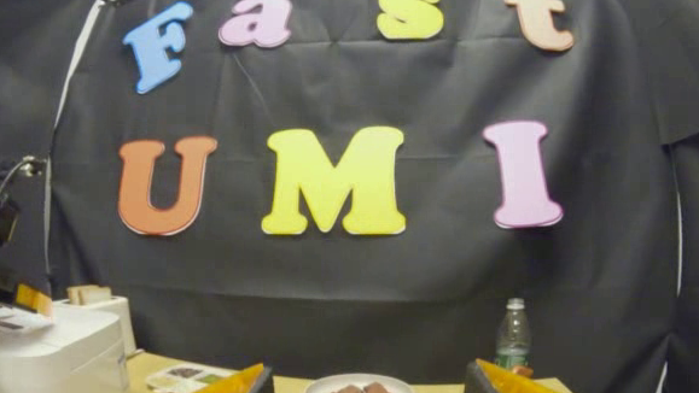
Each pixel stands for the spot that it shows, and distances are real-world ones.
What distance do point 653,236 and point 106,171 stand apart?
151.6 cm

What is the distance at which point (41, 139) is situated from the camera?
0.925 metres

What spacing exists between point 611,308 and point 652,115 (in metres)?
0.645

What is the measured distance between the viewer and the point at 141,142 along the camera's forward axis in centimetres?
98.0

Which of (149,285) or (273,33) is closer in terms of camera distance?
(149,285)

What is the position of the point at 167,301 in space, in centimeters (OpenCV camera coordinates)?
(-49.0, 31.2, 91.5)

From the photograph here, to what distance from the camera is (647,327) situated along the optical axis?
73.1 cm

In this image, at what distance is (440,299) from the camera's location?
2.816ft

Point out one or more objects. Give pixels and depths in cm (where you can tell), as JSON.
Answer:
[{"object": "bottle", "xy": [513, 339], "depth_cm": 60.9}, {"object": "cooker", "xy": [40, 375]}]

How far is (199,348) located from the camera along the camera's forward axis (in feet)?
2.970

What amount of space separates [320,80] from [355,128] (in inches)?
7.35

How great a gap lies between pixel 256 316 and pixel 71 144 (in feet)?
2.662

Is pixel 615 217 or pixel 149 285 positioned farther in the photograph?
pixel 149 285

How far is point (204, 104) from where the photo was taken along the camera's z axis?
101.5cm

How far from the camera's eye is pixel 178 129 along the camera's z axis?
0.998 m

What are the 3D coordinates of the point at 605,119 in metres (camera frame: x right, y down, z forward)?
(0.707, -0.255, 0.889)

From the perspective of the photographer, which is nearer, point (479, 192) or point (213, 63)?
point (479, 192)

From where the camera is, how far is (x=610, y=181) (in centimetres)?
84.8
